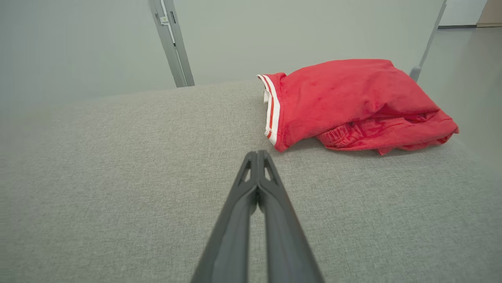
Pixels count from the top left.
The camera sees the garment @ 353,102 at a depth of 23 centimeters.
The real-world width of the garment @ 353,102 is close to 21 centimeters.
